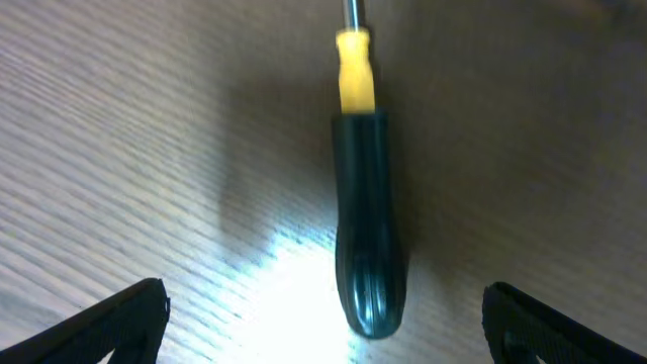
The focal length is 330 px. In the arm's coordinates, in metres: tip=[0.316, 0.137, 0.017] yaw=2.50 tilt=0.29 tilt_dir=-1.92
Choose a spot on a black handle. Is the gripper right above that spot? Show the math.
Black handle: pixel (369, 243)
Going straight down, the gripper lands at: (330, 259)
Offset right in the image ≈ 0.014 m
Offset up in the image ≈ 0.013 m
Image right, in the arm's axes = (cos(yaw), sin(yaw)) = (cos(2.50), sin(2.50)) = (-0.801, 0.598)
Image up, in the arm's axes = (-sin(yaw), cos(yaw)) = (-0.598, -0.801)
Move = offset right × image right + offset up × image up = 0.014 × (-0.801, 0.598) + 0.013 × (-0.598, -0.801) = (-0.019, -0.002) m
New position = tip + move = (0.316, 0.137) + (-0.019, -0.002) = (0.297, 0.135) m
Length of the move = √((-0.019)² + (-0.002)²) = 0.019 m
Lined up (within 0.02 m)? 0.019 < 0.02, so yes
